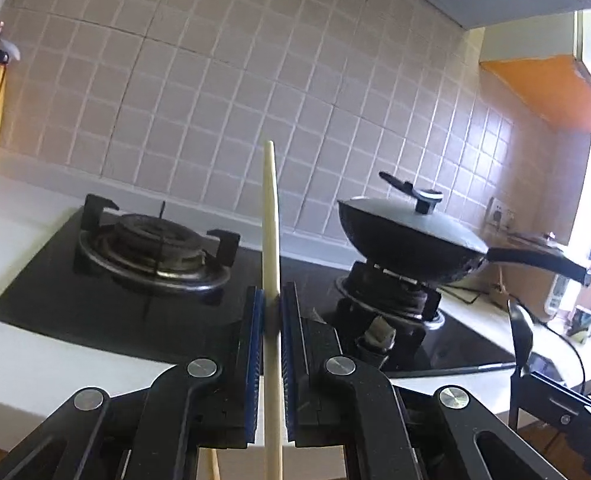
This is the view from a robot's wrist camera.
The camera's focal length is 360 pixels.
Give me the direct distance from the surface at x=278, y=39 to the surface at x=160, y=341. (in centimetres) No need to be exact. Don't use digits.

Sixty-eight centimetres

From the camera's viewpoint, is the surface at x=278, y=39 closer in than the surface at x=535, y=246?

Yes

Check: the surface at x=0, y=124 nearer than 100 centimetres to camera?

Yes

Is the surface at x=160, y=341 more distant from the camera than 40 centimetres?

No

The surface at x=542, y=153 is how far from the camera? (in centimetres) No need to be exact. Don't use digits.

One hundred fourteen centimetres

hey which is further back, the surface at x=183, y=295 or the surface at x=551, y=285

The surface at x=551, y=285

